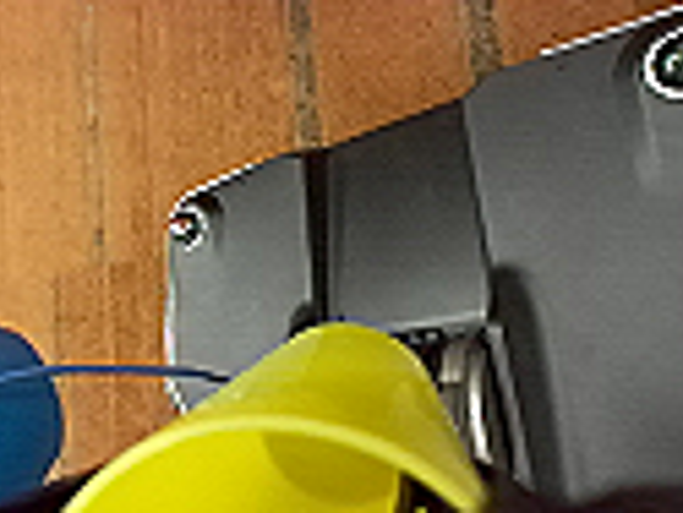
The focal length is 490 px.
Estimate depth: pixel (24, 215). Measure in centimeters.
Close to 134.9 centimeters.
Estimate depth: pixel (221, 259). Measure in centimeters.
Close to 60.2 centimeters.
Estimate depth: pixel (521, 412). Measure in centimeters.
Close to 36.1 centimeters.
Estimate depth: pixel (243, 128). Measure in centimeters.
Close to 96.0 centimeters.
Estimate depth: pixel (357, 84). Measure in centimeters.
Close to 82.9 centimeters.
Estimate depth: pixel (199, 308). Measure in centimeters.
Close to 61.2 centimeters.
